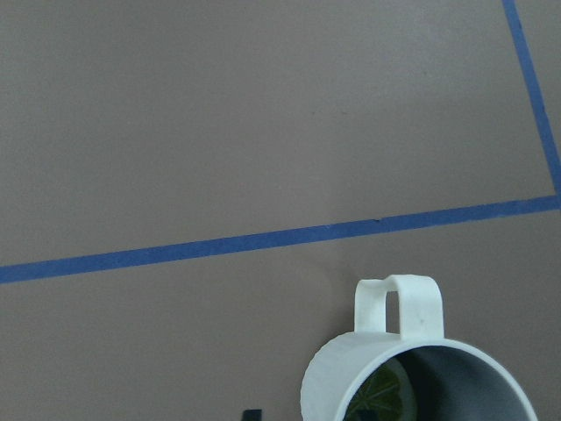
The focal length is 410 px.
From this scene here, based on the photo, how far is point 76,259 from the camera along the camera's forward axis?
0.793 feet

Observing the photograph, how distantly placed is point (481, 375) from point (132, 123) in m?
0.24

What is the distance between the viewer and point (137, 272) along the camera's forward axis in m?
0.24

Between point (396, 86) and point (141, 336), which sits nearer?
point (141, 336)

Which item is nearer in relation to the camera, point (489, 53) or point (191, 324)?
point (191, 324)

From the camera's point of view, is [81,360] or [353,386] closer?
[353,386]

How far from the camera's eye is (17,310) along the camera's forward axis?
0.765ft

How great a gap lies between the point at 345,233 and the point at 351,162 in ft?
0.16

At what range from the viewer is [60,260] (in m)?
0.24

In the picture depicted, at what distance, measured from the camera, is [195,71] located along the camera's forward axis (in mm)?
273

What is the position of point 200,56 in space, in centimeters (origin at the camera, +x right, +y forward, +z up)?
(-5.5, 27.6, 10.6)

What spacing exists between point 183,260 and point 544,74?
28.9cm

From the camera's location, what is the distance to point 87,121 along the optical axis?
260 millimetres

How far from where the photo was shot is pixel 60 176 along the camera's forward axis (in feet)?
0.82

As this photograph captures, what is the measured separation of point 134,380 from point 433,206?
0.21 meters

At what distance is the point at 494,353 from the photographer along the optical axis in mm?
252

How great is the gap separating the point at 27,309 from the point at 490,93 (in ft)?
1.09

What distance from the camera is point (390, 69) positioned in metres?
0.29

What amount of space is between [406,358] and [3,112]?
284mm

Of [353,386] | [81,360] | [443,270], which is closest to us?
[353,386]

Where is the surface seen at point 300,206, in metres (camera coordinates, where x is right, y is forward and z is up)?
(0.012, 0.261, 0.004)

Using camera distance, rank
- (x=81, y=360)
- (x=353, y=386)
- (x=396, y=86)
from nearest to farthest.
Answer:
(x=353, y=386) → (x=81, y=360) → (x=396, y=86)

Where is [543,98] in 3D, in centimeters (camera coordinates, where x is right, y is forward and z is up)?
(18.9, 29.3, 8.3)
